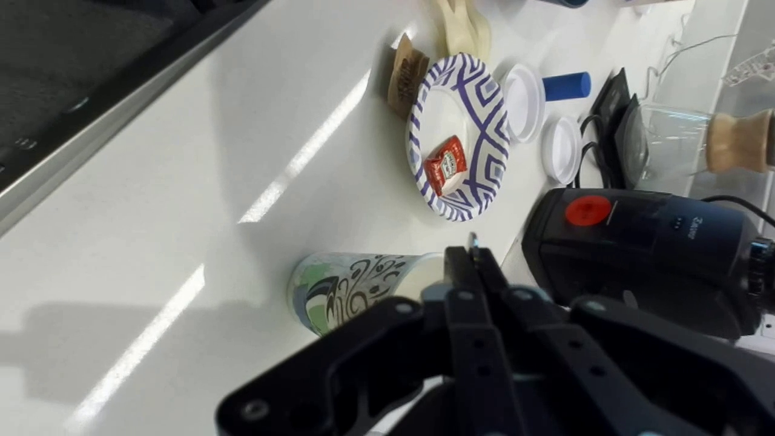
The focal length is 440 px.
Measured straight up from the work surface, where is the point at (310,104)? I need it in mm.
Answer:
Roughly 0 millimetres
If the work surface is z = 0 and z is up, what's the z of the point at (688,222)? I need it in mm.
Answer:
Roughly 169 millimetres
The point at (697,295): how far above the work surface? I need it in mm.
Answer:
Roughly 184 millimetres
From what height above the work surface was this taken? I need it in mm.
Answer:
Roughly 280 millimetres
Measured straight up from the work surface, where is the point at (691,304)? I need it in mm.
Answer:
Roughly 178 millimetres
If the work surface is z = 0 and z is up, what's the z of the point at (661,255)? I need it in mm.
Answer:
Roughly 153 millimetres
